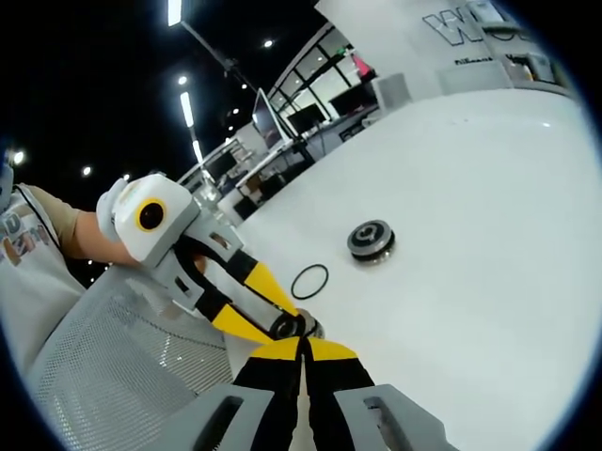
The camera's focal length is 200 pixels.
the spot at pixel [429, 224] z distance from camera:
0.157 m
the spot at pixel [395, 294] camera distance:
0.129 m
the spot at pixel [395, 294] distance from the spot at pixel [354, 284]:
0.040 m
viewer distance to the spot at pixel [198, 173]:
3.895 m
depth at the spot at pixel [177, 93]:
1.749 m
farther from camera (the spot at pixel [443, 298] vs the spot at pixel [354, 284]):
the spot at pixel [354, 284]
